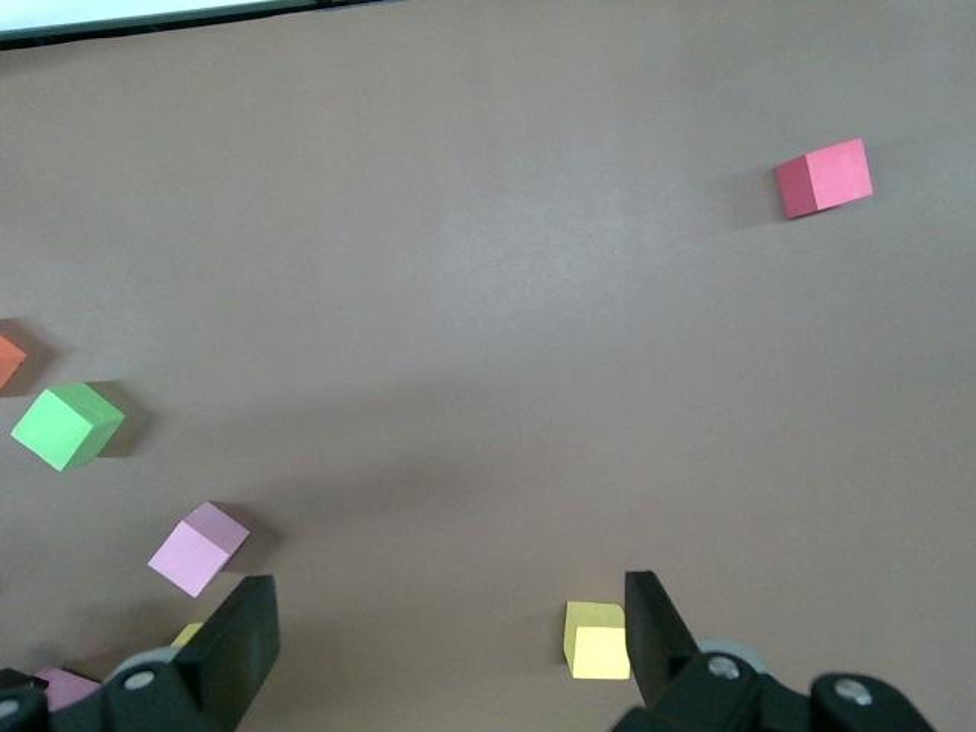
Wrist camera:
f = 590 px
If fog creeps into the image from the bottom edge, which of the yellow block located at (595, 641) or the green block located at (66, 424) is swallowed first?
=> the yellow block
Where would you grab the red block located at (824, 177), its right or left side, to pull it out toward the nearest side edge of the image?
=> right
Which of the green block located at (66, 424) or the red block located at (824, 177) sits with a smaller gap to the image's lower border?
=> the green block
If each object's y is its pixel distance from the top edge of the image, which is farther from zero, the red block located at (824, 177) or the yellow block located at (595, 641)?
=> the yellow block
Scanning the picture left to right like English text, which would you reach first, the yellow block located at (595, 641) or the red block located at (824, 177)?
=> the yellow block
